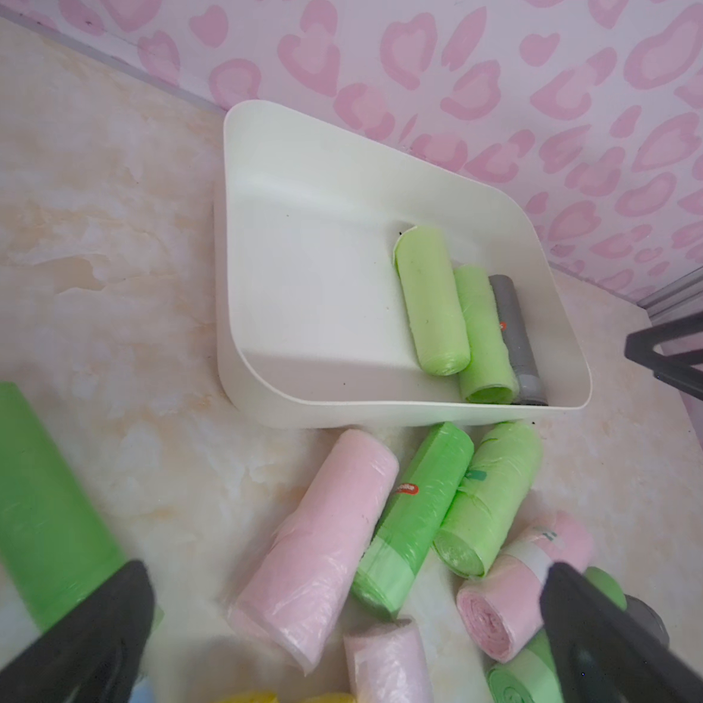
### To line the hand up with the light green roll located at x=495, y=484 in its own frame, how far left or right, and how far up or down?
0.122 meters right and 0.146 meters down

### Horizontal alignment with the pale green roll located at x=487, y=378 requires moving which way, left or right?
right

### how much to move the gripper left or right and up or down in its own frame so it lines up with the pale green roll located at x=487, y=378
0.131 meters right and 0.097 meters down

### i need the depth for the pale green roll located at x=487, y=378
0.370 meters

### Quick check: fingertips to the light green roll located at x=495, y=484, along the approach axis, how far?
0.183 meters

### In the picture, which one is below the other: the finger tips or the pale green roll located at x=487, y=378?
the finger tips

